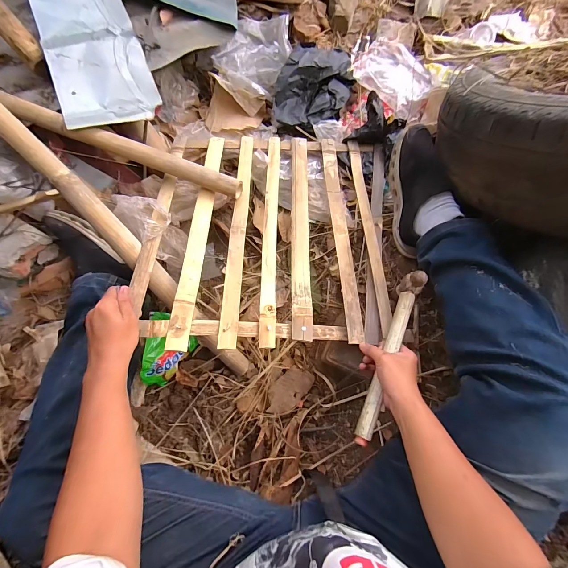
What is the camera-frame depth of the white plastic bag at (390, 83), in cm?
77.0
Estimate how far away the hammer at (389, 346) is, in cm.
49.5
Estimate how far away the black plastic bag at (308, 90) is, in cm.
76.8
